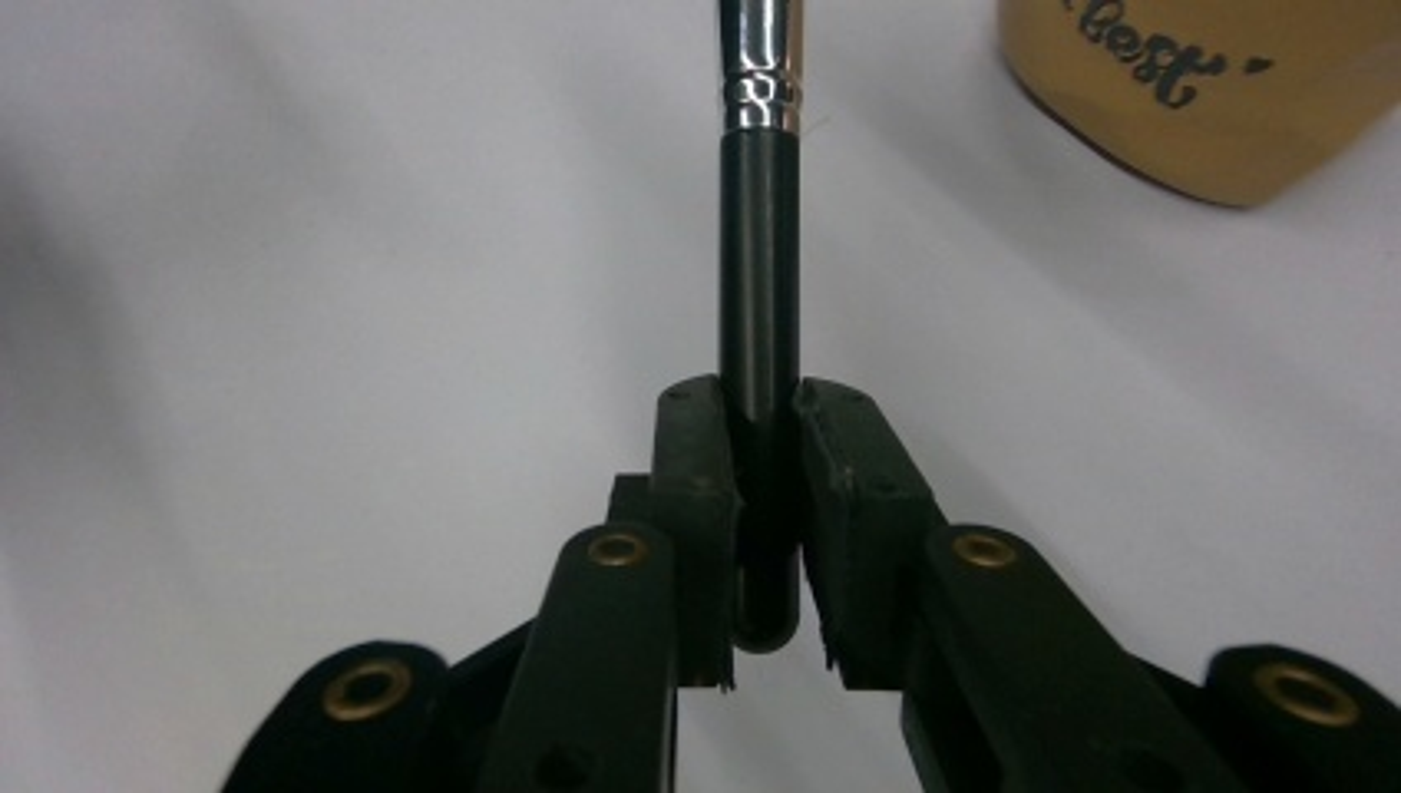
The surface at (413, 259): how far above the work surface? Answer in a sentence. Its height is 0.000m.
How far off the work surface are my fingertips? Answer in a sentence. I'd estimate 0.037m.
